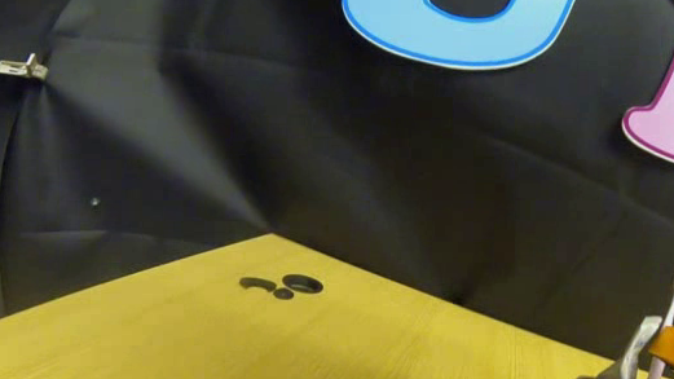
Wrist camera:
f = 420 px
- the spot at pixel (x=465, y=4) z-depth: 0.445 m
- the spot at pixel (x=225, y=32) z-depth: 0.573 m
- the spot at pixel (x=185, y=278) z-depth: 0.452 m
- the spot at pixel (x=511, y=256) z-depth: 0.494 m
